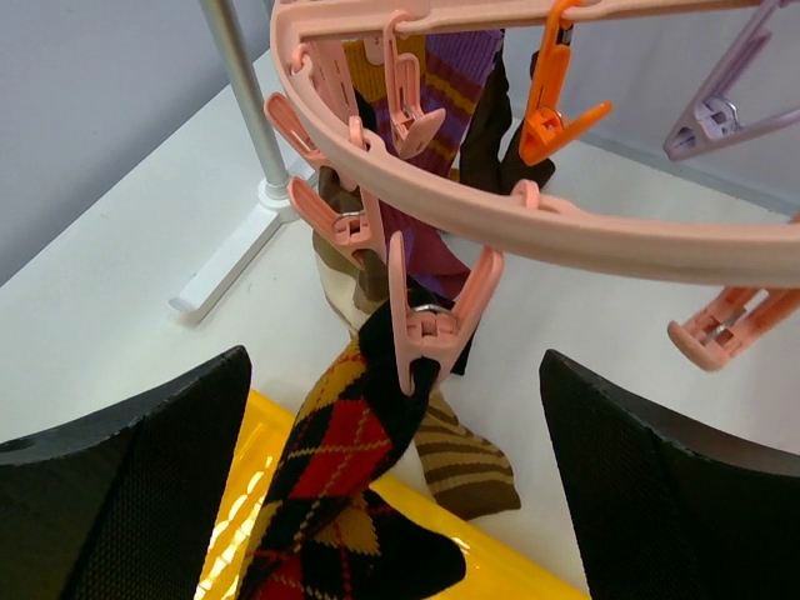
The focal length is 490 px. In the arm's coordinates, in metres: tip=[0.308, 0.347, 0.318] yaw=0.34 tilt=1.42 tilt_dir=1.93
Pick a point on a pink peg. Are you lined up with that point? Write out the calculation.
Pink peg: at (419, 325)
Spot straight below the gripper: (392, 359)
Offset right in the picture ≈ 0.009 m
Offset up in the picture ≈ 0.008 m
Picture right, in the arm's axes = (cos(yaw), sin(yaw)) = (cos(0.34), sin(0.34)) = (0.943, 0.333)
Picture up, in the arm's axes = (-sin(yaw), cos(yaw)) = (-0.333, 0.943)
Move = offset right · picture right + offset up · picture up = 0.009 · (0.943, 0.333) + 0.008 · (-0.333, 0.943) = (0.006, 0.011) m
Target = tip + move = (0.308, 0.347) + (0.006, 0.011) = (0.314, 0.358) m
Distance to move = √(0.006² + 0.011²) = 0.013 m
Lined up (within 0.02 m)? 0.013 < 0.02, so yes
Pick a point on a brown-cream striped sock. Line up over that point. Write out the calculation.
Brown-cream striped sock: at (469, 469)
Spot straight below the gripper: (392, 359)
Offset right in the picture ≈ 0.026 m
Offset up in the picture ≈ 0.026 m (as if seen from straight overhead; perspective puts the point's pixel below the landing spot)
Picture right, in the arm's axes = (cos(yaw), sin(yaw)) = (cos(0.34), sin(0.34)) = (0.943, 0.333)
Picture up, in the arm's axes = (-sin(yaw), cos(yaw)) = (-0.333, 0.943)
Move = offset right · picture right + offset up · picture up = 0.026 · (0.943, 0.333) + 0.026 · (-0.333, 0.943) = (0.016, 0.033) m
Target = tip + move = (0.308, 0.347) + (0.016, 0.033) = (0.324, 0.380) m
Distance to move = √(0.016² + 0.033²) = 0.037 m
Lined up before the move (within 0.02 m)? 0.037 ≥ 0.02, so no
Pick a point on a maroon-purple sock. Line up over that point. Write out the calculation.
Maroon-purple sock: at (438, 75)
Spot straight below the gripper: (392, 359)
Offset right in the picture ≈ 0.018 m
Offset up in the picture ≈ 0.247 m
Picture right, in the arm's axes = (cos(yaw), sin(yaw)) = (cos(0.34), sin(0.34)) = (0.943, 0.333)
Picture up, in the arm's axes = (-sin(yaw), cos(yaw)) = (-0.333, 0.943)
Move = offset right · picture right + offset up · picture up = 0.018 · (0.943, 0.333) + 0.247 · (-0.333, 0.943) = (-0.065, 0.239) m
Target = tip + move = (0.308, 0.347) + (-0.065, 0.239) = (0.243, 0.586) m
Distance to move = √((-0.065)² + 0.239²) = 0.248 m
Lined up before the move (within 0.02 m)? 0.248 ≥ 0.02, so no
